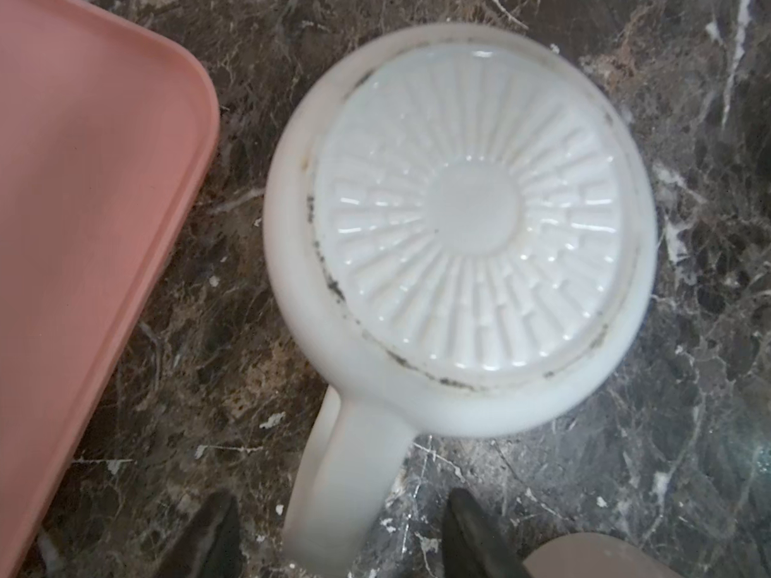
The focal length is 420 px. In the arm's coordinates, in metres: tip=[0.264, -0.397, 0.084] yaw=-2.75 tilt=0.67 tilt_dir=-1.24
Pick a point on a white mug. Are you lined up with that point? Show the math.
White mug: pixel (461, 216)
Where the gripper would land if it went straight down: (336, 515)
Offset right in the picture ≈ 0.024 m
Offset up in the picture ≈ 0.059 m
Picture right, in the arm's axes = (cos(yaw), sin(yaw)) = (cos(-2.75), sin(-2.75)) = (-0.924, -0.382)
Picture up, in the arm's axes = (-sin(yaw), cos(yaw)) = (0.382, -0.924)
Move = offset right × picture right + offset up × picture up = 0.024 × (-0.924, -0.382) + 0.059 × (0.382, -0.924) = (0.000, -0.064) m
Target = tip + move = (0.264, -0.397) + (0.000, -0.064) = (0.264, -0.461) m
Length of the move = √(0.000² + (-0.064)²) = 0.064 m
Lined up (within 0.02 m)? 0.064 ≥ 0.02, so no
